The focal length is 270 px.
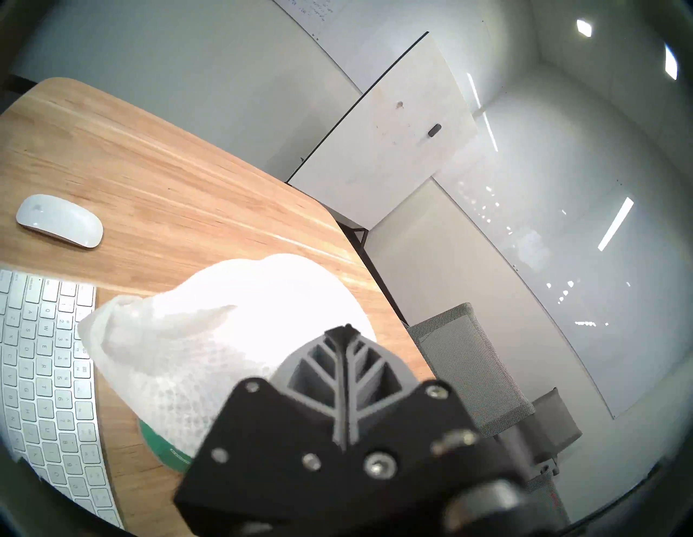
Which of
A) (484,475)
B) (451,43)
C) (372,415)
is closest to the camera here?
(484,475)

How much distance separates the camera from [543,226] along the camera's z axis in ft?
6.922

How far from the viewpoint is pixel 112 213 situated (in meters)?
0.319

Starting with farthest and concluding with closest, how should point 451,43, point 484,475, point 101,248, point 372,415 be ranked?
point 451,43 → point 101,248 → point 372,415 → point 484,475

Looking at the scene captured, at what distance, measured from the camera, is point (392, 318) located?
0.795m

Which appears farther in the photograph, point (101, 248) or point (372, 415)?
point (101, 248)

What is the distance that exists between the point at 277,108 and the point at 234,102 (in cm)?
30.6

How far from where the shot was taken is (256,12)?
1.291 m

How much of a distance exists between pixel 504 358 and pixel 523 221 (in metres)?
1.227

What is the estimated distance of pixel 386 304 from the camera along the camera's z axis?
0.838 metres

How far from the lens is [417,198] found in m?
2.911

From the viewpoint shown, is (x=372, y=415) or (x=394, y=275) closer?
(x=372, y=415)

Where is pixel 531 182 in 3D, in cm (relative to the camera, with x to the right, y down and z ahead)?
(174.5, -72.7, 222.4)

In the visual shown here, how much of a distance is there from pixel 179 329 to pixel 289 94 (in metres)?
2.109

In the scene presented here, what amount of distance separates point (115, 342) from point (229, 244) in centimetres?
40.0

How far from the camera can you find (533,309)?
80.42 inches

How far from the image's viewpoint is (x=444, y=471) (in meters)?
0.045

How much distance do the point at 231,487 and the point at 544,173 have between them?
295.3cm

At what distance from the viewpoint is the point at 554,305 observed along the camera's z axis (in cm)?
194.5

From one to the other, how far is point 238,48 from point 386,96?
104.2 cm

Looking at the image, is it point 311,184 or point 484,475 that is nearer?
point 484,475

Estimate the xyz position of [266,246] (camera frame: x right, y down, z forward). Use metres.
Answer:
(-0.162, -0.032, 0.554)

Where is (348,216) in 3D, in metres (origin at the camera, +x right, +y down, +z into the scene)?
(0.063, -0.466, 2.695)
